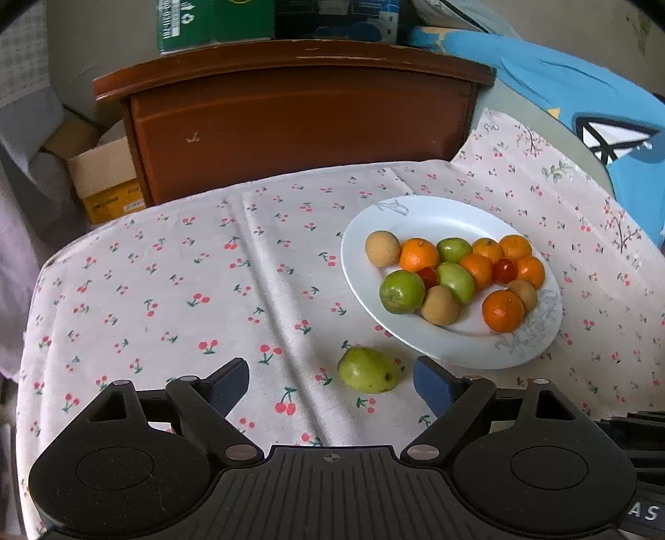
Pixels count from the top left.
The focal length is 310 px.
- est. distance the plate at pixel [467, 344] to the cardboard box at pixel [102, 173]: 51 cm
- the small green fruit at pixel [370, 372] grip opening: 4 cm
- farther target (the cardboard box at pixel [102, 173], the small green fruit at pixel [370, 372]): the cardboard box
